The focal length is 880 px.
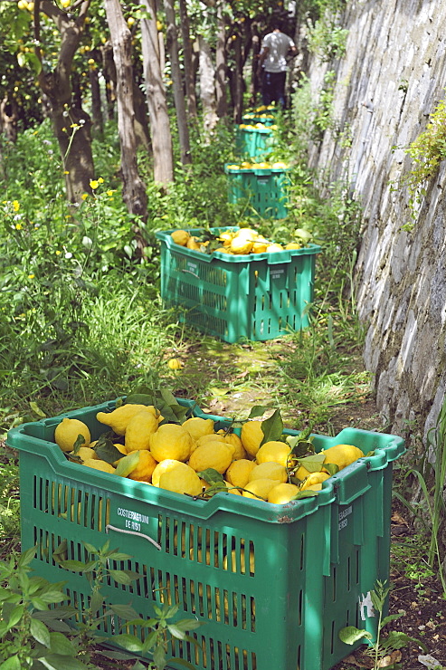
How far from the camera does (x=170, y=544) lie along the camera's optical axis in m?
2.58

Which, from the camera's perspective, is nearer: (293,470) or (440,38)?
(293,470)

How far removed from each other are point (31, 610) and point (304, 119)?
10599 mm

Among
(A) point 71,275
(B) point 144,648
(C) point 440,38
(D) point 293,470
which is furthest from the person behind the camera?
(A) point 71,275

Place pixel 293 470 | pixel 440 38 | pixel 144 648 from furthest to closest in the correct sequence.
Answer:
pixel 440 38, pixel 293 470, pixel 144 648

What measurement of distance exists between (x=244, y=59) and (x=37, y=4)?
1185 cm

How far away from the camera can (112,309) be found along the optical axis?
5715 mm

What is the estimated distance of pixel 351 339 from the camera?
5.64 metres

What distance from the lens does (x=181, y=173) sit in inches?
354

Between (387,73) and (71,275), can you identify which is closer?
(71,275)

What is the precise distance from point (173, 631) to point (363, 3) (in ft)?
26.6

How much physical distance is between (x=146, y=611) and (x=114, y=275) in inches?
145

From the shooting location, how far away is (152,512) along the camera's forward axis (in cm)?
261

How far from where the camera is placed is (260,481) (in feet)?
8.65

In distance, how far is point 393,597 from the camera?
3.02 metres

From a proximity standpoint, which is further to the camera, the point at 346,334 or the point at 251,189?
the point at 251,189

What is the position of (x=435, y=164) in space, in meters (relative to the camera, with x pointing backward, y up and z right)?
(-3.92, 0.76, 0.95)

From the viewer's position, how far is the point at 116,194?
7596mm

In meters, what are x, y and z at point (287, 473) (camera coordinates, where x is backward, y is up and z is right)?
(-2.71, -0.42, 0.20)

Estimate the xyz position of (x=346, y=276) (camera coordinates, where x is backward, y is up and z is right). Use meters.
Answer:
(-6.42, 0.43, 0.90)

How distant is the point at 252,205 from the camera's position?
933 cm

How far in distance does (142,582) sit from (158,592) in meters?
0.07

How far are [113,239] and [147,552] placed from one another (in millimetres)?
3913
